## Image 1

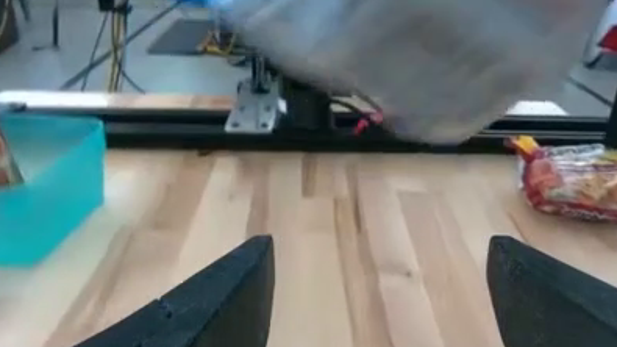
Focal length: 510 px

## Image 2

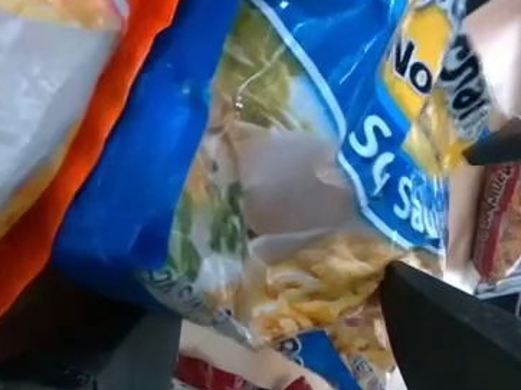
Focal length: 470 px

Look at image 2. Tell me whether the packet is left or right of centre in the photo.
right
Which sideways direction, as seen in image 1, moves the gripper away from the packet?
left
